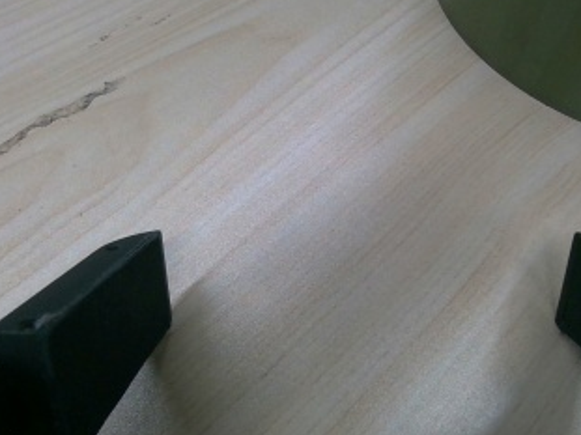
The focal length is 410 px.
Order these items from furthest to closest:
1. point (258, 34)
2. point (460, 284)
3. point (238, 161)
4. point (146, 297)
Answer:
point (258, 34) > point (238, 161) > point (460, 284) > point (146, 297)

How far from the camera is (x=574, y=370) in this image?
0.088 meters

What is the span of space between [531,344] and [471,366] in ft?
0.052

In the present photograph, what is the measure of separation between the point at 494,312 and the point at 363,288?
33mm

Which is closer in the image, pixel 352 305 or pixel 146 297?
pixel 146 297

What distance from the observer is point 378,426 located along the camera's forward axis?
0.087m

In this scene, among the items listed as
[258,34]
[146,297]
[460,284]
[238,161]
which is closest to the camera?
[146,297]

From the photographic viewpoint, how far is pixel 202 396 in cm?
9.3

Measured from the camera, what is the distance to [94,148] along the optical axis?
0.413ft

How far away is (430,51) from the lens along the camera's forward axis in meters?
0.135

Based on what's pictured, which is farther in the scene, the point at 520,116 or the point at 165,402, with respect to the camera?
the point at 520,116

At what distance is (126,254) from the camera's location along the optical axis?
74 millimetres

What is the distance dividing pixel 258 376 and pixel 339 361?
0.061ft

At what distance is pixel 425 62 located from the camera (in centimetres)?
13.3

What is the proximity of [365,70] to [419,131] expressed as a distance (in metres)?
0.030

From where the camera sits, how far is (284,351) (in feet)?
0.313

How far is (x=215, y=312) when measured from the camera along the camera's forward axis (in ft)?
0.331

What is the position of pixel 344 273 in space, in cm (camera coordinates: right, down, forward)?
(1.4, 1.4, 10.3)

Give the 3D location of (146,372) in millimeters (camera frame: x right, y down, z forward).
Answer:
(-33, 36, 96)

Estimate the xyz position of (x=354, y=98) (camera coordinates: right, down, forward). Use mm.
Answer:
(20, -38, 128)

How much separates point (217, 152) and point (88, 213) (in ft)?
0.127

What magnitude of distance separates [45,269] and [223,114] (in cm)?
6.5
